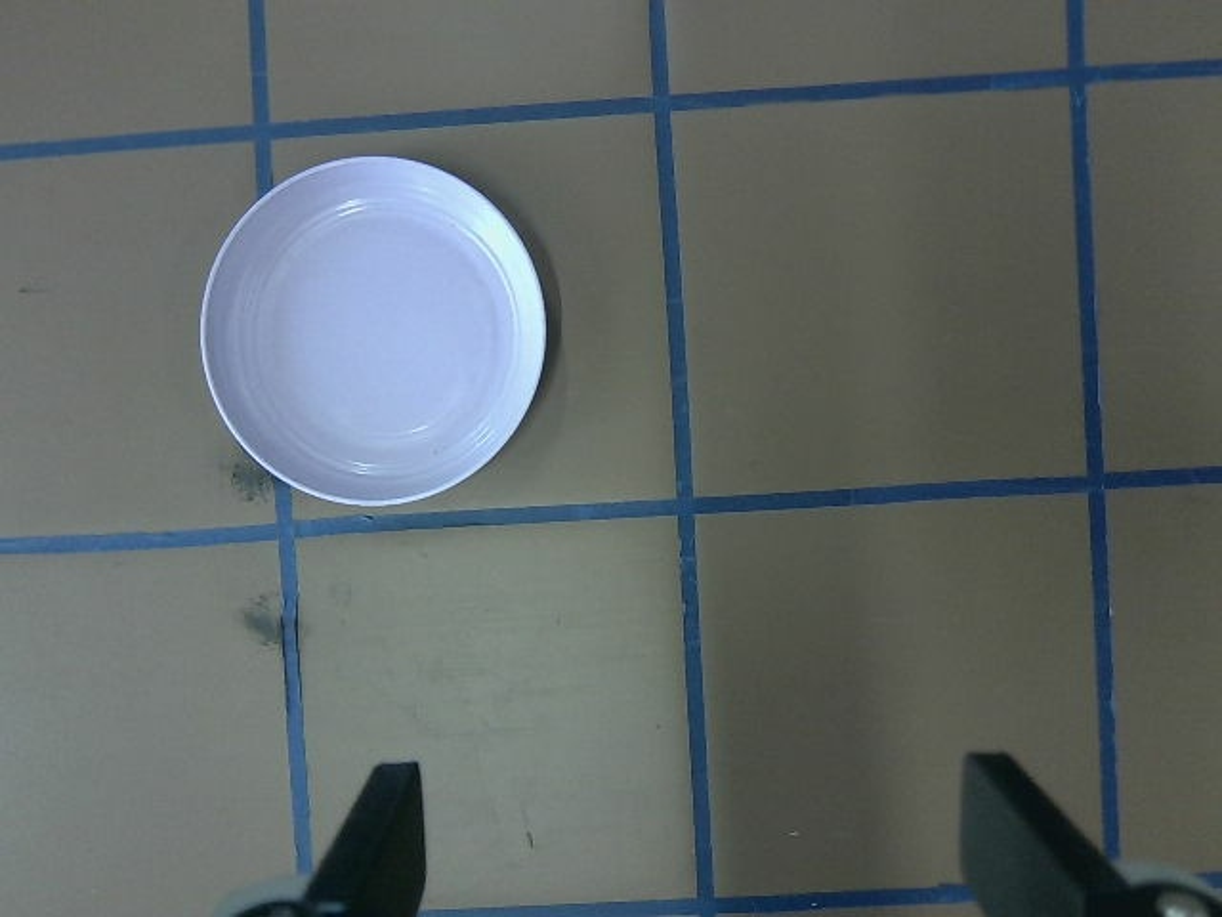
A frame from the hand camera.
From the image, the width of the plate located at (375, 325) is estimated at 20 centimetres.
The distance between the lens and the plate located at (375, 325) is 53 centimetres.
